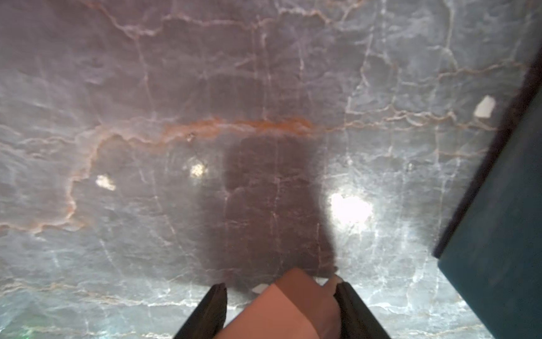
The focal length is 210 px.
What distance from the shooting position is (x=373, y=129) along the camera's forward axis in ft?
0.25

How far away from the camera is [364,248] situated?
95 mm

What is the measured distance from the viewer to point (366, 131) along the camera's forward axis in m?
0.08

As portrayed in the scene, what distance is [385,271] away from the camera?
0.10m

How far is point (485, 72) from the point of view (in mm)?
68

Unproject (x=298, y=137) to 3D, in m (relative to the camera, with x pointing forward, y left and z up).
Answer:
(0.077, -0.010, 0.011)

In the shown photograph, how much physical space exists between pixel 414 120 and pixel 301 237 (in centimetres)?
6.2

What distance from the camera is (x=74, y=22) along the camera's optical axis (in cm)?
6.6

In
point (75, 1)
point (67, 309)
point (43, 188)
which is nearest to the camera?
point (75, 1)

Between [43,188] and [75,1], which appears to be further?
[43,188]

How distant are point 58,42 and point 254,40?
0.06 meters

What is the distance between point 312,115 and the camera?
7.4 centimetres

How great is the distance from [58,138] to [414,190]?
0.14 metres

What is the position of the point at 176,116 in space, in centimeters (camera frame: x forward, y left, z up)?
(7.5, 3.2, 1.7)

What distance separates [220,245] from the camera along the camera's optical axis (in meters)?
0.09

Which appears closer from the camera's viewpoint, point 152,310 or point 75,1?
point 75,1

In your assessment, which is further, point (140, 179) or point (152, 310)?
point (152, 310)

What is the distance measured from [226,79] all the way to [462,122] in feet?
0.28

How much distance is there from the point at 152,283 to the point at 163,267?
12 mm

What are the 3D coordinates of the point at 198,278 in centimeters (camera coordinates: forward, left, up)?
(10.1, 3.4, -4.9)

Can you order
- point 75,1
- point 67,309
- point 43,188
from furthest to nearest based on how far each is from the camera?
point 67,309
point 43,188
point 75,1

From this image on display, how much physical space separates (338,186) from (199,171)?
0.06 meters

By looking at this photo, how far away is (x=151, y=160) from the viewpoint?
0.265 ft
